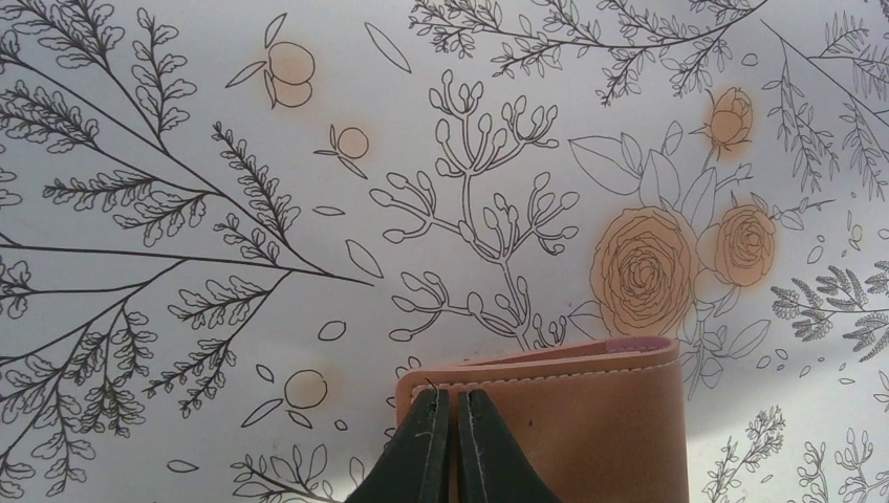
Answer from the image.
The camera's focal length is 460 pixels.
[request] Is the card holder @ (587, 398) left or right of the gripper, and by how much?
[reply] Right 3.0 centimeters
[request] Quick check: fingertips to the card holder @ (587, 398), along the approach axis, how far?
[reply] Roughly 0.8 centimeters
